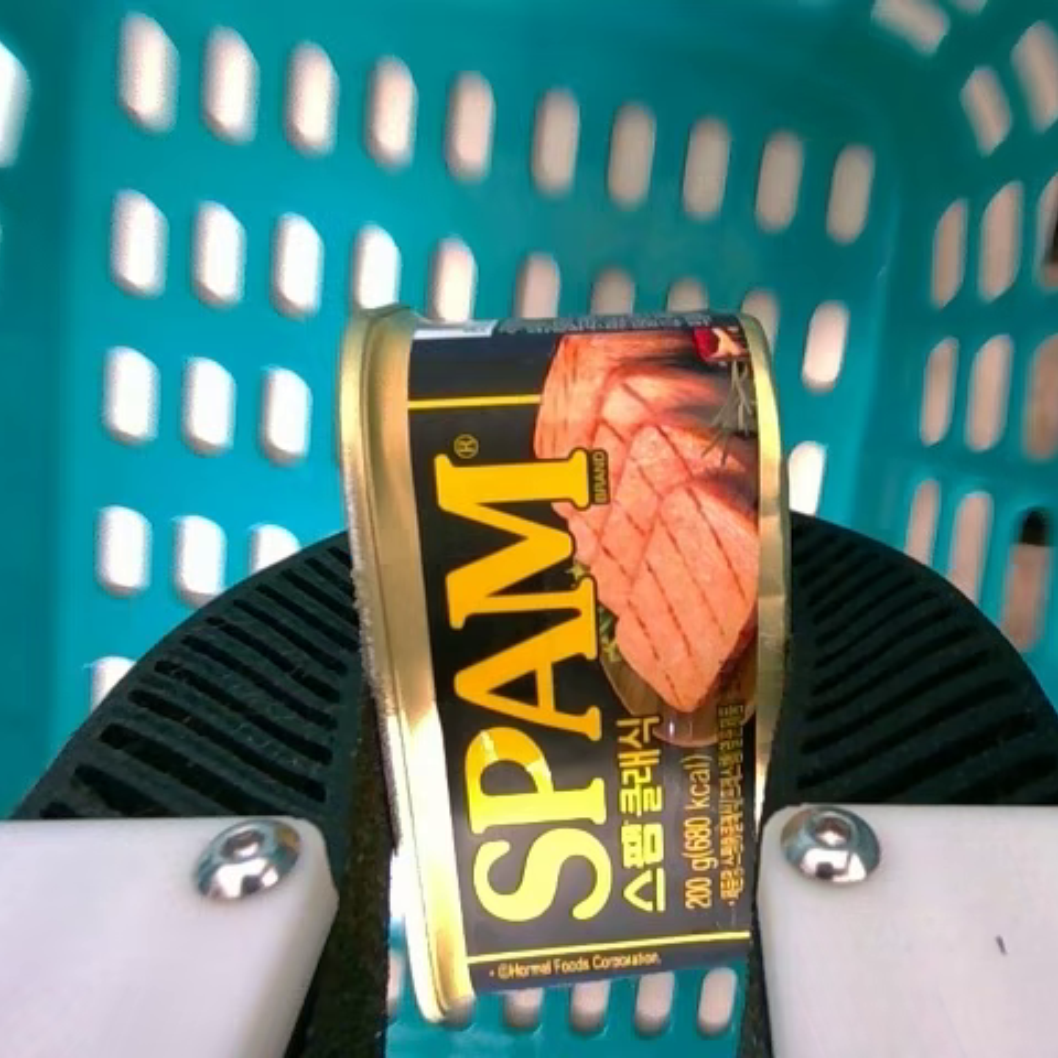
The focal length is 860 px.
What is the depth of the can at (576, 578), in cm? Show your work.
Actual size ≈ 8.1 cm
Edge pixels: (547, 322), (621, 975)
Size in the image = √((621 - 547)² + (975 - 322)²) = 657 px
Depth = focal length × actual size / size in the image = 860 × 8.1 / 657 = 10.6 cm
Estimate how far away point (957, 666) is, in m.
0.10
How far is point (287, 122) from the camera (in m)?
0.20
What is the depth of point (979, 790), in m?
0.08
